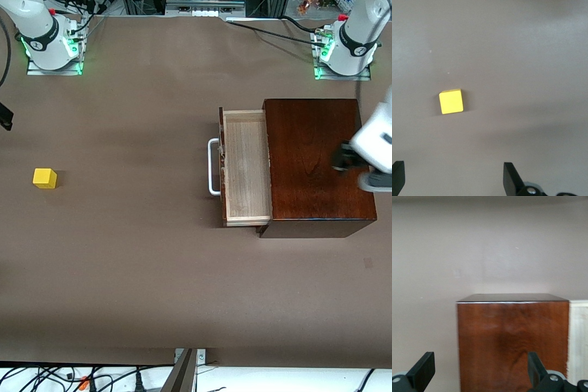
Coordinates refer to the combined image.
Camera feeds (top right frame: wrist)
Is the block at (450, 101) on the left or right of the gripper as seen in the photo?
Left.
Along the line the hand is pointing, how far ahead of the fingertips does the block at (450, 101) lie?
Roughly 0.230 meters.
